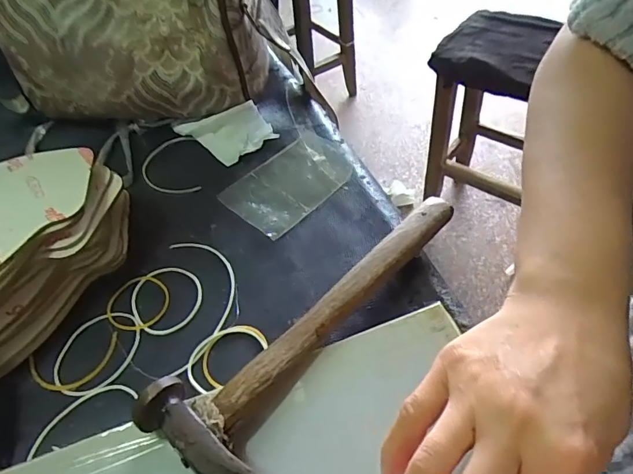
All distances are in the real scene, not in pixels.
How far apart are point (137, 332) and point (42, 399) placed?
0.068 meters

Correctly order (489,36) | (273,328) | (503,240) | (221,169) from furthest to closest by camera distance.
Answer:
(503,240)
(489,36)
(221,169)
(273,328)

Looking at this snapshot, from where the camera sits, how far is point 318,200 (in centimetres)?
38.5

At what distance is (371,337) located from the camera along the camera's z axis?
275 mm

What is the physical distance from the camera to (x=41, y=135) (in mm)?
450

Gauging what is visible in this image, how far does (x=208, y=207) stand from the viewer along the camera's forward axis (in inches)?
15.08

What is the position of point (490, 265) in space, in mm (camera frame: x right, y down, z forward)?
(447, 74, 1173)

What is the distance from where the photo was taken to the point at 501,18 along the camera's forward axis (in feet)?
3.330

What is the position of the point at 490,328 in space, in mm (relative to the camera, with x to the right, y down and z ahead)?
(85, 45, 222)

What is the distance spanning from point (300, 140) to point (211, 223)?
12.1cm

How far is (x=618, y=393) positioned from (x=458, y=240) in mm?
1074

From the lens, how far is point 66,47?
0.397m

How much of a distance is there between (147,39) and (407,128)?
131.9 cm

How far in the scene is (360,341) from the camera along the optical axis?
0.274m

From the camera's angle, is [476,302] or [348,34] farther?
[348,34]

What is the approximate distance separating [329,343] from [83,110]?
0.336 m

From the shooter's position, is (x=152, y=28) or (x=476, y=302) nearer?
(x=152, y=28)

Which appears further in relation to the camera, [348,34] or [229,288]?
[348,34]

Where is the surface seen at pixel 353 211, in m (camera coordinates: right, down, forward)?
(0.030, -0.021, 0.369)

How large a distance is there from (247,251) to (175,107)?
0.169 m

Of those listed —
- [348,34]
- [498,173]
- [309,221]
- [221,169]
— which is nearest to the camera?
[309,221]

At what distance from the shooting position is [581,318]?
8.20 inches

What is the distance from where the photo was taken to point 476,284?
3.730 feet
